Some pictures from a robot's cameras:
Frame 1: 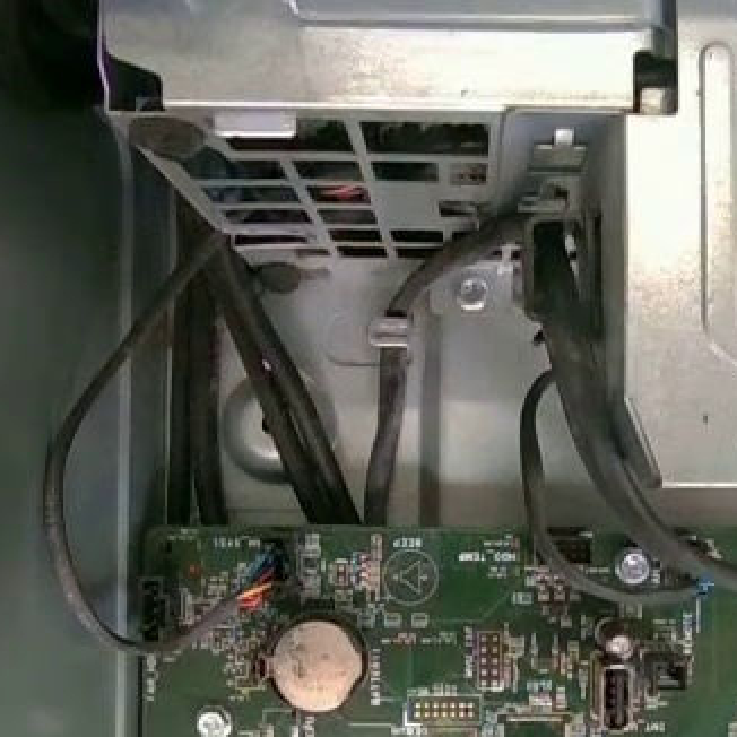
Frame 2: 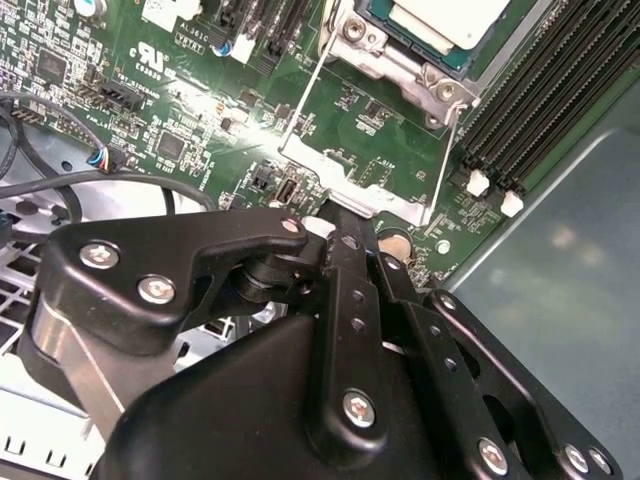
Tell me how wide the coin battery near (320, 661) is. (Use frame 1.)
2.0 cm.
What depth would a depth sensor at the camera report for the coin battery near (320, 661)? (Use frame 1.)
19.6 cm.
